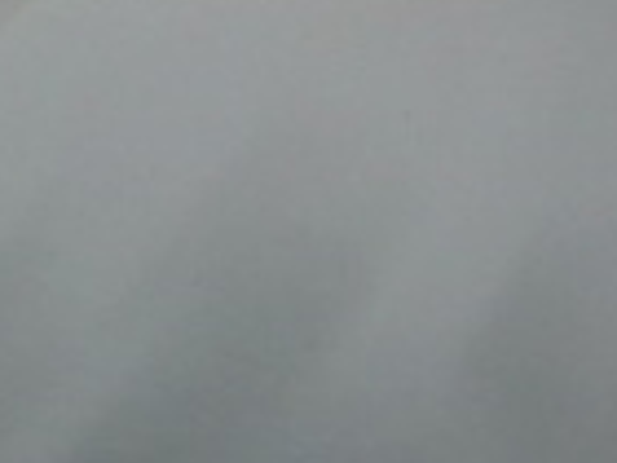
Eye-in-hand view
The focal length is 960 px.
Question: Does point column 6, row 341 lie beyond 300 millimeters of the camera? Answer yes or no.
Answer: No.

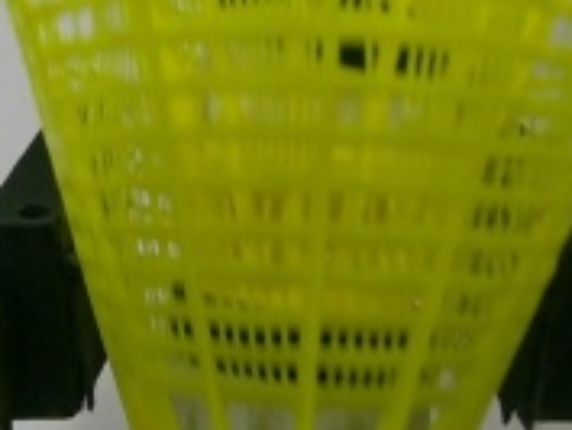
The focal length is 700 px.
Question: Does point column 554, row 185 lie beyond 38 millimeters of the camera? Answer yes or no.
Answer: Yes.

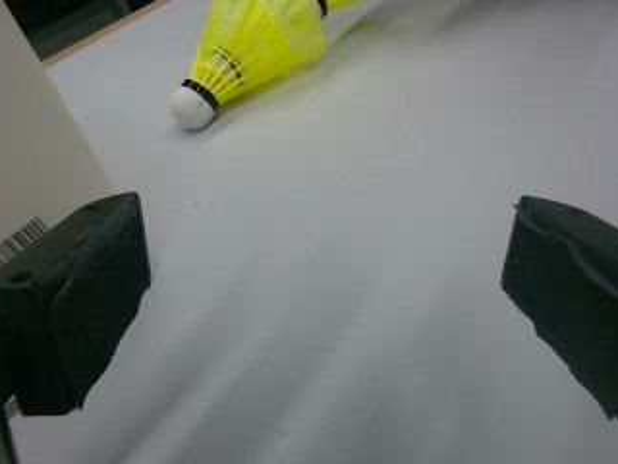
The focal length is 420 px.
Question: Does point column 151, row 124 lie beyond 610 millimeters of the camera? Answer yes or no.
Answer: No.

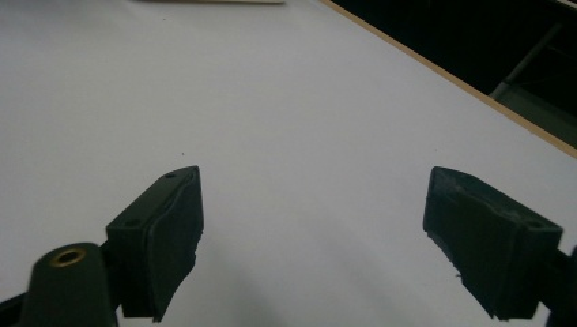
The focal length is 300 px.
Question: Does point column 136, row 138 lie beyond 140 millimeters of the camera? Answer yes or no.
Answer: Yes.

